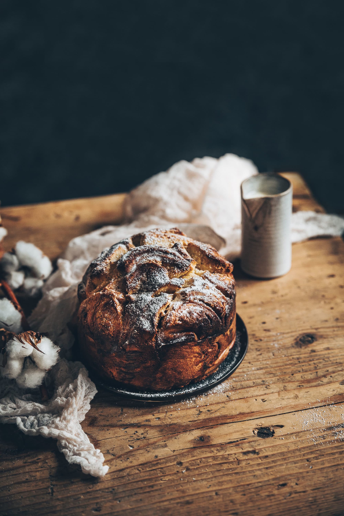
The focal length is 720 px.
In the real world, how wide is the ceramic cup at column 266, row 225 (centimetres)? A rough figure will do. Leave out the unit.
6
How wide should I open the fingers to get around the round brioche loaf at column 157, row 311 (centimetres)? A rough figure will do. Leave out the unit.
17
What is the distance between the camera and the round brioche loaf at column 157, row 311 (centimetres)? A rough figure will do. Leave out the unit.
76
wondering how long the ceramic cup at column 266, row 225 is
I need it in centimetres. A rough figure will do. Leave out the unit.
14
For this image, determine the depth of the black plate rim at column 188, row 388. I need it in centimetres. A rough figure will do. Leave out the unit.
79
